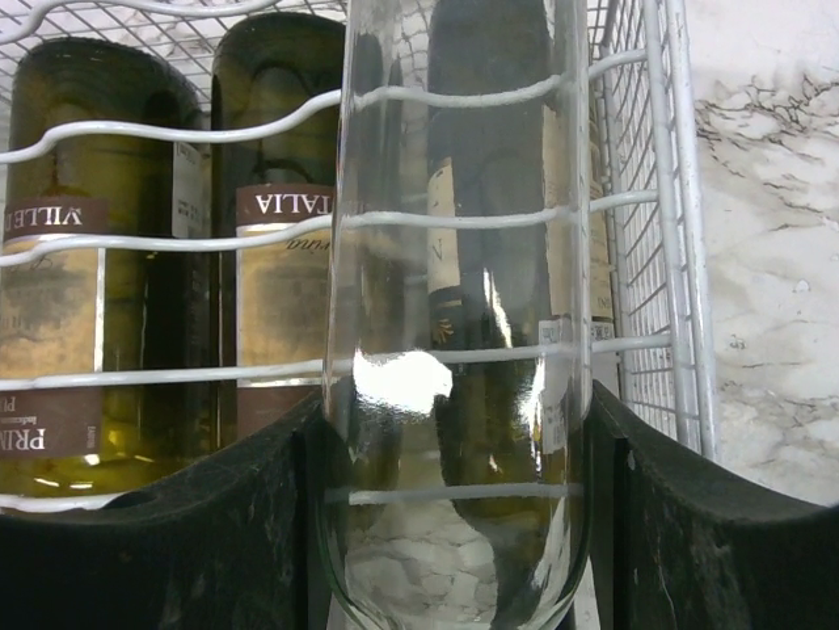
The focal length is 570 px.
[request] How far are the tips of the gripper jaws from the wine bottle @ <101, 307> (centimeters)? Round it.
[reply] About 16 cm.
